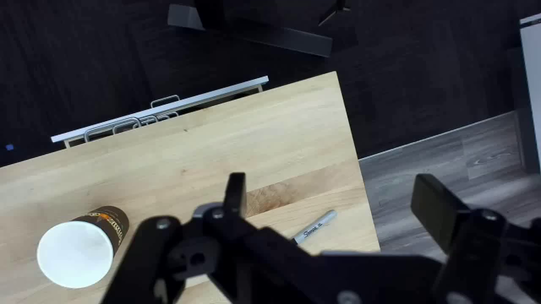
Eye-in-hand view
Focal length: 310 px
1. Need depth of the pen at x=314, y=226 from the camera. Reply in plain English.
The range from the camera to the pen at x=314, y=226 is 53.5 centimetres.
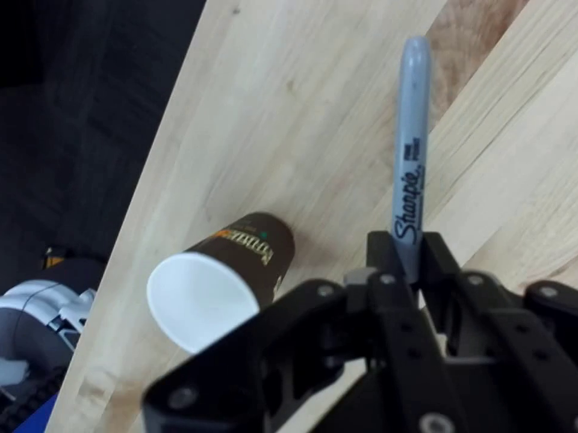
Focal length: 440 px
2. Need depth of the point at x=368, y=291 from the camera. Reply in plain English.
The range from the camera to the point at x=368, y=291 is 12.2 centimetres.
